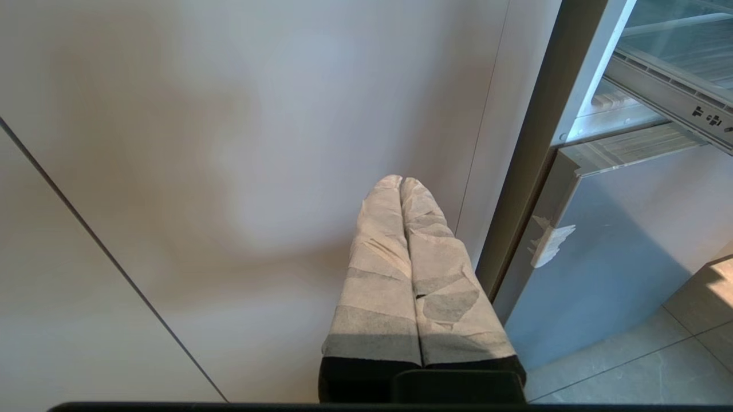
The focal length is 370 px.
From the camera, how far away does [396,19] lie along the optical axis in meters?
0.327

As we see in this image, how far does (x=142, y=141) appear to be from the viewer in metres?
0.334

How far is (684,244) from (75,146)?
1.021m

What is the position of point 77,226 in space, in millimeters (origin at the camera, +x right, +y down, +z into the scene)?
(-288, 16, 369)

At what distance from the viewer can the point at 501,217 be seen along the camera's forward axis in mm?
655

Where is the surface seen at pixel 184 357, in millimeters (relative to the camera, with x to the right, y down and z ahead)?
(-291, 236, 596)

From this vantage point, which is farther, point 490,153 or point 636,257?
point 636,257

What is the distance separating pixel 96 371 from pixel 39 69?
464 mm

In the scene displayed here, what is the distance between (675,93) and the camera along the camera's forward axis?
442 mm

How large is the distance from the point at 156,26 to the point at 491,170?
1.446 feet

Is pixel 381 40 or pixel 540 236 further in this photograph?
pixel 540 236

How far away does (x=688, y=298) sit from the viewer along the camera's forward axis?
4.041 ft

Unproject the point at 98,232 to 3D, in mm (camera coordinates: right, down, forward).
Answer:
(-276, 23, 383)

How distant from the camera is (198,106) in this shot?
330mm

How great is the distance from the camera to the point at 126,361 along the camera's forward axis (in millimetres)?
554

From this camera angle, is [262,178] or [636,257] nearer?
[262,178]

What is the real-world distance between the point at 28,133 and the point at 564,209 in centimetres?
59.4

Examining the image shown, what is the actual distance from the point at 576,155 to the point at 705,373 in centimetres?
106.6

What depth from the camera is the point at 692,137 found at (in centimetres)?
52.1

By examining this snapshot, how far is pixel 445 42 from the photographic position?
365mm

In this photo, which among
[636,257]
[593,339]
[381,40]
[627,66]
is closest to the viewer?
[381,40]

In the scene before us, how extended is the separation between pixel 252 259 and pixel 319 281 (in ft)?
0.394

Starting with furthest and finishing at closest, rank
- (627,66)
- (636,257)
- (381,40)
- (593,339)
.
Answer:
(593,339) > (636,257) > (627,66) > (381,40)
